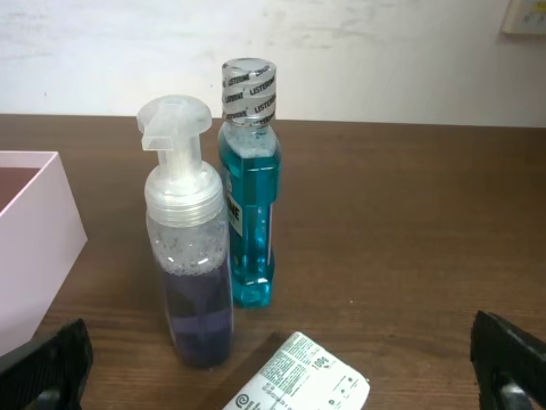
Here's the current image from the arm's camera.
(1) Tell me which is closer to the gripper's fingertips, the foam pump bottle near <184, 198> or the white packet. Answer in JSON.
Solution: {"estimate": "foam pump bottle"}
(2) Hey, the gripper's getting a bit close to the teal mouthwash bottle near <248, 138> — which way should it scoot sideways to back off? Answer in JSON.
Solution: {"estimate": "right"}
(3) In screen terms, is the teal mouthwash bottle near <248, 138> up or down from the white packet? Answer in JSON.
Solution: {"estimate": "up"}
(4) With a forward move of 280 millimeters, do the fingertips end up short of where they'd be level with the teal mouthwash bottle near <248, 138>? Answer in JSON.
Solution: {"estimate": false}
